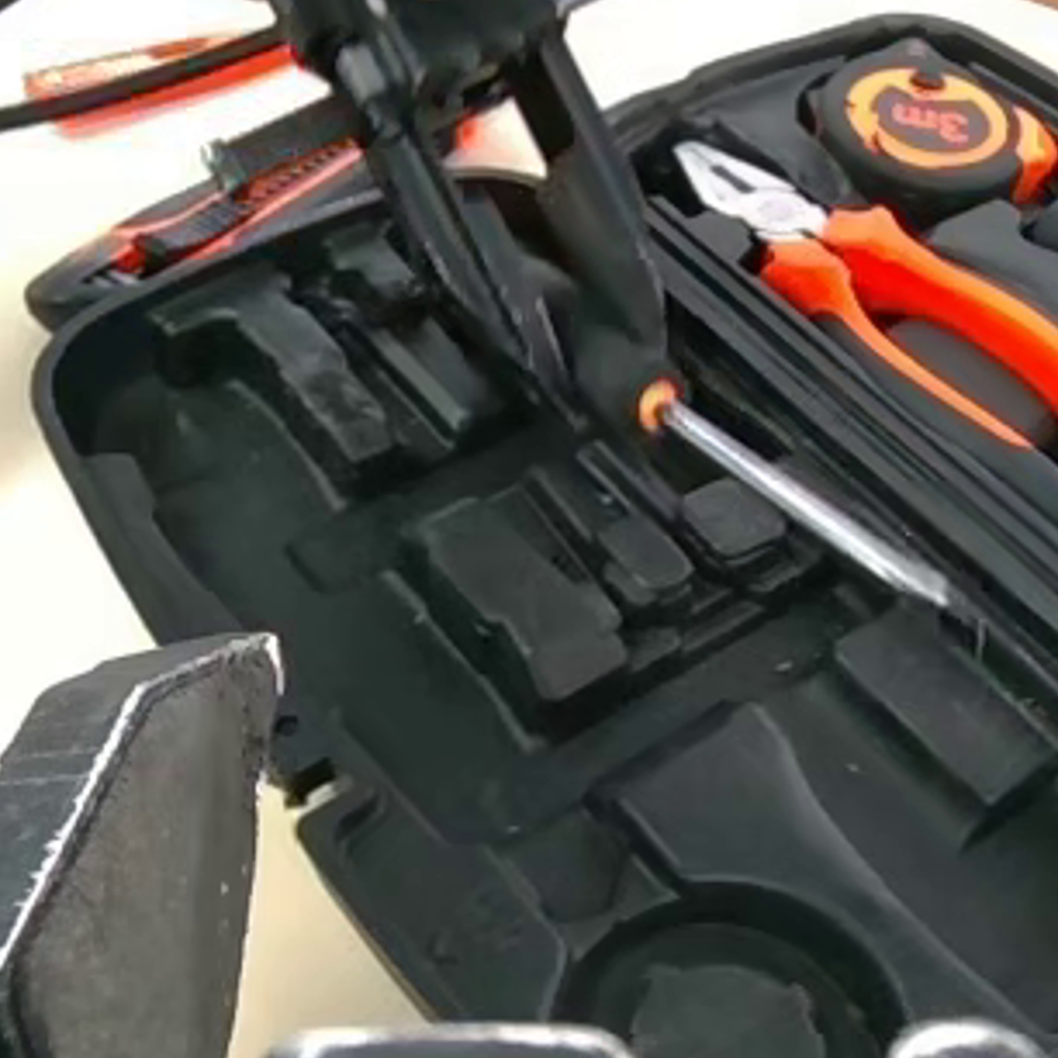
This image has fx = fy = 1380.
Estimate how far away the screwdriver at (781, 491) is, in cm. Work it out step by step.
Real size ≈ 7.9 cm
Edge pixels: (645, 397), (957, 614)
Size in pixels = √((957 - 645)² + (614 - 397)²) = 380 px
Depth = focal length · real size / size in pixels = 1380 · 7.9 / 380 = 28.7 cm
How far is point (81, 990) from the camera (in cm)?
6.4
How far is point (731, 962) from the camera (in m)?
0.234
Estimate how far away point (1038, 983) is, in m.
0.238
